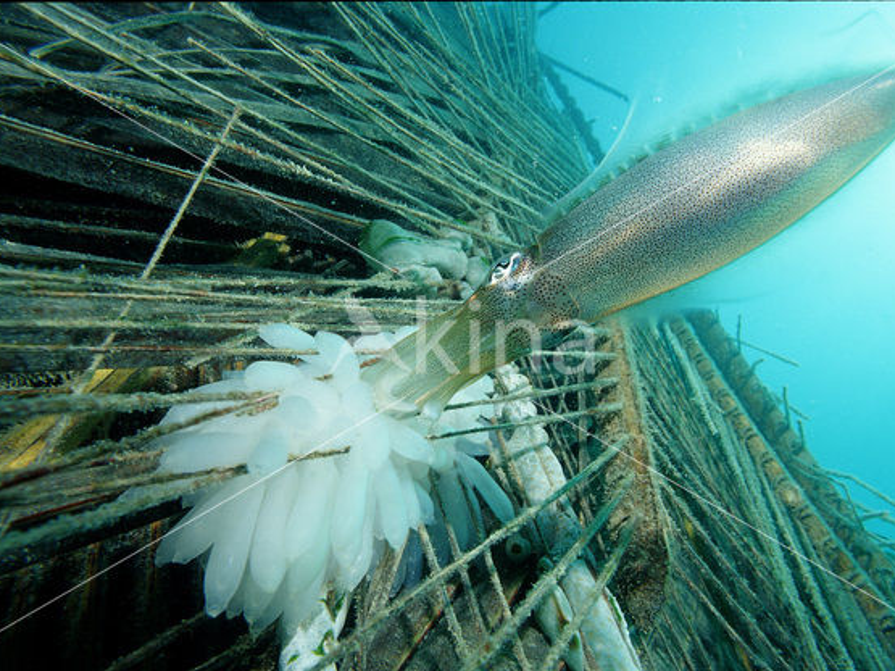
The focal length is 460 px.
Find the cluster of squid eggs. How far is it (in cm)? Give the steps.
Position in the image: (318, 483)
Opposite edges: (160, 544), (489, 415)
Apparent size = sqrt((489 - 160)**2 + (544 - 415)**2) = 353 px
Physical size ~ 22.5 cm
Depth = focal length * physical size / apparent size = 460 * 22.5 / 353 = 29.3 cm
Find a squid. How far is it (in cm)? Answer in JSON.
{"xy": [658, 226], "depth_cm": 23.1}
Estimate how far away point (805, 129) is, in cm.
22.8
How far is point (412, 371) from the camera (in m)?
0.308
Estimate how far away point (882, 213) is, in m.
0.312
